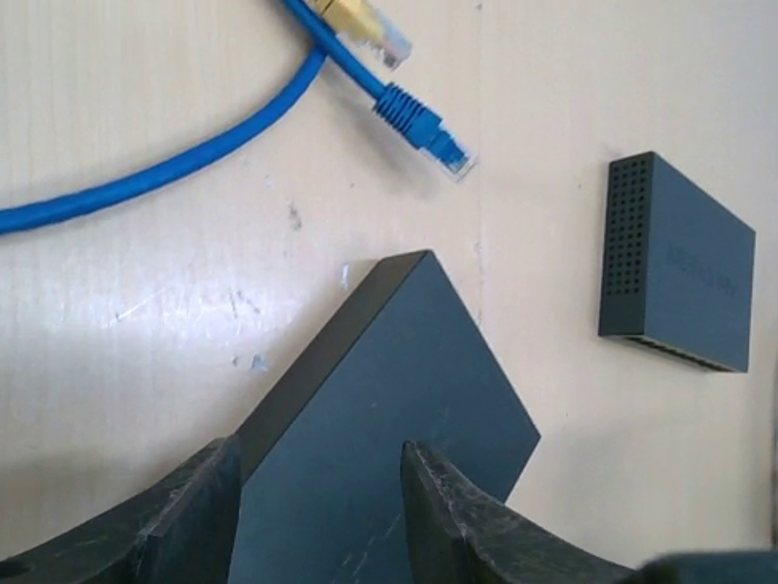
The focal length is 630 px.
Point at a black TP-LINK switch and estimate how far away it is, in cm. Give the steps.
Location: (679, 254)
Endpoints: (673, 354), (684, 176)
Size in the image = sqrt((684 - 673)**2 + (354 - 176)**2) = 178 px
Real size ~ 9.9 cm
Distance from the camera = focal length * real size / size in the image = 630 * 9.9 / 178 = 35.0 cm
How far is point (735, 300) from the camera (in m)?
0.398
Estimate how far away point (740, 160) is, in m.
0.472
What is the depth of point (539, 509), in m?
0.304
